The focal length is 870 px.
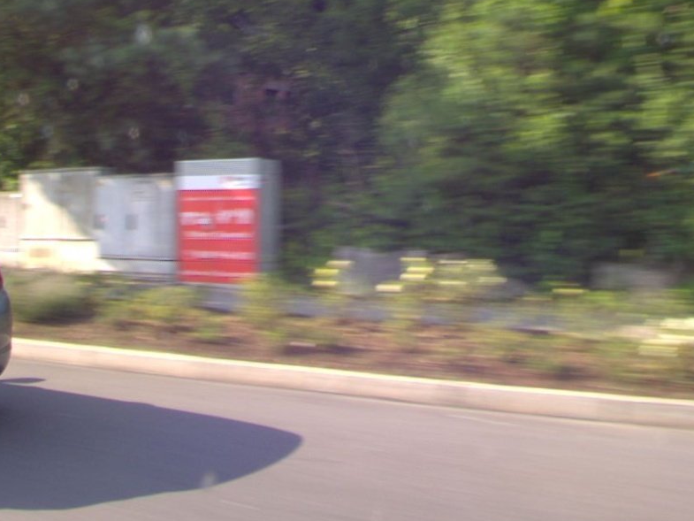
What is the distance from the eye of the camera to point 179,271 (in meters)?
11.3

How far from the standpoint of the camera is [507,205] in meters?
9.47

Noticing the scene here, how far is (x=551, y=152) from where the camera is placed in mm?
8933

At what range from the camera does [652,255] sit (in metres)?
9.41

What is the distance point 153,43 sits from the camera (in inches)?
483

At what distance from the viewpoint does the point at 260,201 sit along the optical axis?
10.8m

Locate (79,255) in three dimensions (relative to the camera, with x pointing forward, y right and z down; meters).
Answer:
(12.23, -3.77, -0.08)

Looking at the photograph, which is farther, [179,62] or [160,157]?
[160,157]

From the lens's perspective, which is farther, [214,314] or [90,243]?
[90,243]

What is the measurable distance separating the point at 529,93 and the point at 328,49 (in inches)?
238

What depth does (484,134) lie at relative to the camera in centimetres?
950

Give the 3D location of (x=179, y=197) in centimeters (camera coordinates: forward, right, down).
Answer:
(1128, -218, -79)

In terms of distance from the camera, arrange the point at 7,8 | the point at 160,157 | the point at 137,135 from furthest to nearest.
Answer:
the point at 160,157
the point at 137,135
the point at 7,8

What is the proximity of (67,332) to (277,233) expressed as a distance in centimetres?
408

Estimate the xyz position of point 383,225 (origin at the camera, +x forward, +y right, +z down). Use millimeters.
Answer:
(10278, 424, -408)

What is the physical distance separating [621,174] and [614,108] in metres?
0.80

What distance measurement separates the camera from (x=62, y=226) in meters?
12.4

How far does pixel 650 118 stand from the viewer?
8.62 m

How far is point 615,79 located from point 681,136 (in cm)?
85

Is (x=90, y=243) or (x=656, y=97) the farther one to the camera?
(x=90, y=243)

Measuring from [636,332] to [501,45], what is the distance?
3619 mm

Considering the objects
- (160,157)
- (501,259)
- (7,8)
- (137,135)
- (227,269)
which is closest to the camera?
(501,259)

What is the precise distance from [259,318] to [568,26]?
4547mm
